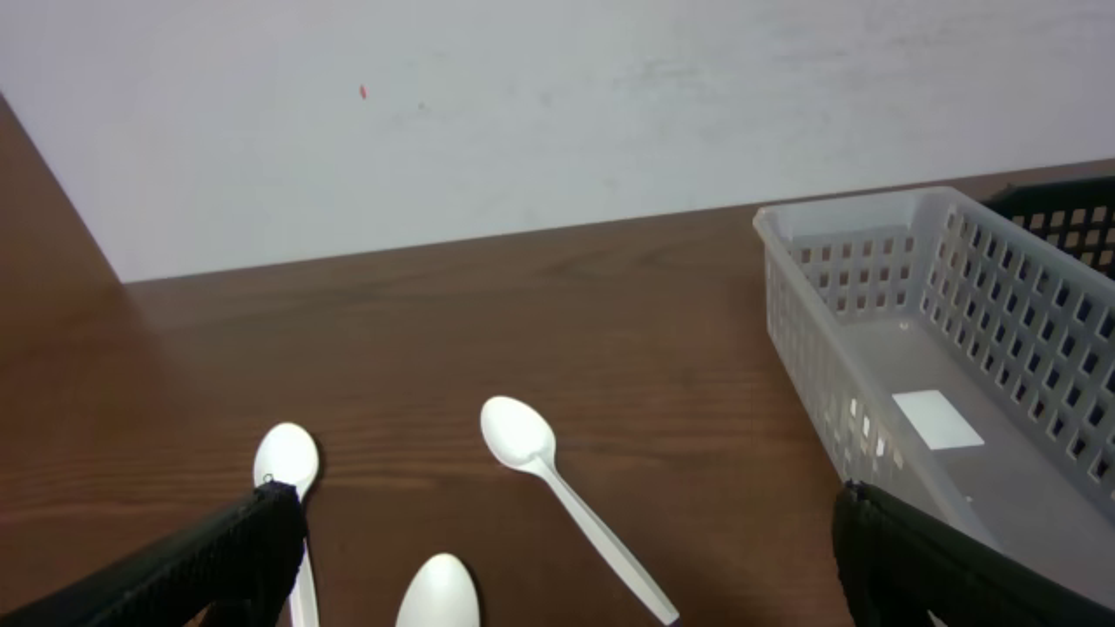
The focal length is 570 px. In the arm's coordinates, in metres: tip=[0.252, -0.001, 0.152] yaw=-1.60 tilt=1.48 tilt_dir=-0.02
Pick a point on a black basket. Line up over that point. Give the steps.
Black basket: at (1063, 209)
Where the gripper would land: below the image
Gap right in the image ≈ 0.303 m
Gap up in the image ≈ 0.266 m
Image right, in the arm's axes = (cos(yaw), sin(yaw)) = (cos(-1.60), sin(-1.60)) = (-0.029, -1.000)
Image up, in the arm's axes = (-sin(yaw), cos(yaw)) = (1.000, -0.029)
Move = gap right × image right + gap up × image up = 0.303 × (-0.029, -1.000) + 0.266 × (1.000, -0.029) = (0.257, -0.311) m
Goal = tip + move = (0.252, -0.001) + (0.257, -0.311) = (0.509, -0.312) m
Length of the move = √(0.257² + (-0.311)²) = 0.403 m
Already lined up (within 0.02 m)? 0.403 ≥ 0.02, so no
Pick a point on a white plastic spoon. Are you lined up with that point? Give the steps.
White plastic spoon: at (436, 586)
Where the gripper would land: below the image
Gap right in the image ≈ -0.077 m
Gap up in the image ≈ 0.094 m
Image right, in the arm's axes = (cos(yaw), sin(yaw)) = (cos(-1.60), sin(-1.60)) = (-0.029, -1.000)
Image up, in the arm's axes = (-sin(yaw), cos(yaw)) = (1.000, -0.029)
Move = gap right × image right + gap up × image up = -0.077 × (-0.029, -1.000) + 0.094 × (1.000, -0.029) = (0.096, 0.074) m
Goal = tip + move = (0.252, -0.001) + (0.096, 0.074) = (0.348, 0.073) m
Length of the move = √(0.096² + 0.074²) = 0.121 m
Lined up (within 0.02 m)? 0.121 ≥ 0.02, so no
